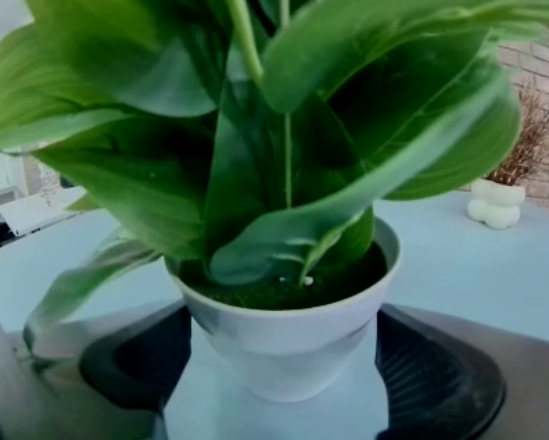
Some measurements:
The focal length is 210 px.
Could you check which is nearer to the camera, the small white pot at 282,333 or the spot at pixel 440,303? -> The small white pot at 282,333, it seems.
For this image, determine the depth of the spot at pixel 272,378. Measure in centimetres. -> Depth: 7.3 cm.
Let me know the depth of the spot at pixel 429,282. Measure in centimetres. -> 17.0 cm.
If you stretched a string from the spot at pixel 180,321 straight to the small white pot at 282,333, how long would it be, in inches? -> Around 1.8 in.
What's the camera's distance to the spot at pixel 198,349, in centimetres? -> 13.1 cm from the camera.
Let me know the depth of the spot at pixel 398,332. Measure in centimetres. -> Somewhere near 6.3 cm.
